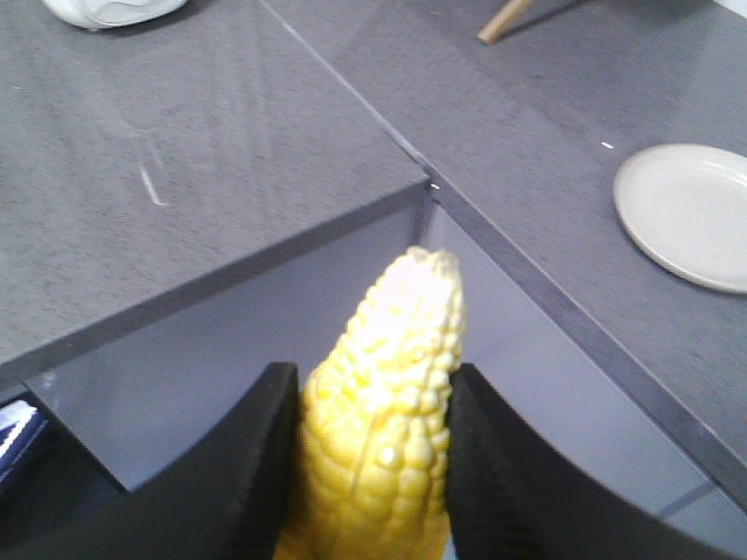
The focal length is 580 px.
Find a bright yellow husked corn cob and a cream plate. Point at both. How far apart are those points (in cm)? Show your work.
Bright yellow husked corn cob: pixel (369, 477), depth ≈ 10.0 cm
Cream plate: pixel (681, 193), depth ≈ 67.5 cm
Difference in the image plane ≈ 37.8 cm
Depth difference = 67.5 - 10.0 = 57.5 cm
Distance = sqrt(difference in the image plane^2 + depth difference^2) = sqrt(37.8^2 + 57.5^2) = 68.8 cm
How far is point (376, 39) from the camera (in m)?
0.828
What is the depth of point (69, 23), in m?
0.801
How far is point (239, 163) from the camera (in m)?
0.682
